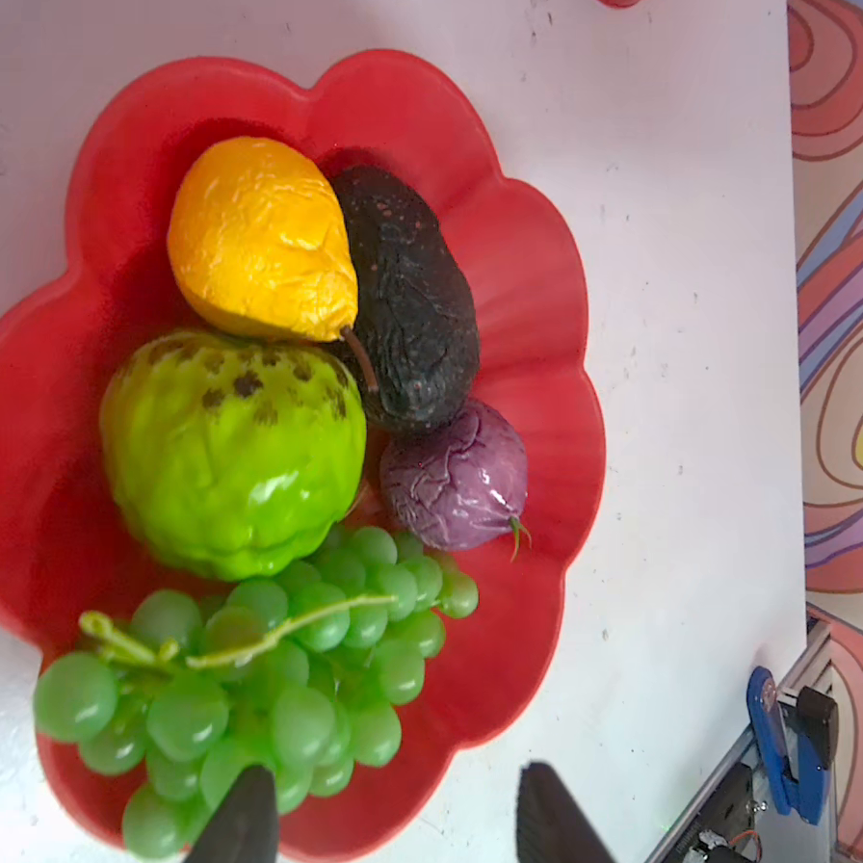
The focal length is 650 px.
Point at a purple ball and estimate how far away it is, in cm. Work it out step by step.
Pixel: (452, 474)
Endpoints: (395, 516), (524, 447)
Size in the image = √((524 − 395)² + (516 − 447)²) = 146 px
True size ≈ 5.8 cm
Depth = focal length × true size ÷ size in the image = 650 × 5.8 ÷ 146 = 25.8 cm
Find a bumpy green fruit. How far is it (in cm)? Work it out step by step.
Pixel: (233, 421)
Endpoints: (102, 438), (359, 477)
Size in the image = √((359 − 102)² + (477 − 438)²) = 260 px
True size ≈ 7.2 cm
Depth = focal length × true size ÷ size in the image = 650 × 7.2 ÷ 260 = 18.0 cm
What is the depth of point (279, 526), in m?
0.178
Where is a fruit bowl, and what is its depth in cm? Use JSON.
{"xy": [47, 554], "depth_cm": 17.4}
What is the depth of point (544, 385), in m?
0.295
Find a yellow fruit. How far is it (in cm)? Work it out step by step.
Pixel: (266, 276)
Endpoints: (168, 239), (346, 239)
Size in the image = 346 − 168 = 178 px
True size ≈ 5.0 cm
Depth = focal length × true size ÷ size in the image = 650 × 5.0 ÷ 178 = 18.3 cm
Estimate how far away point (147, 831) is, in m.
0.170
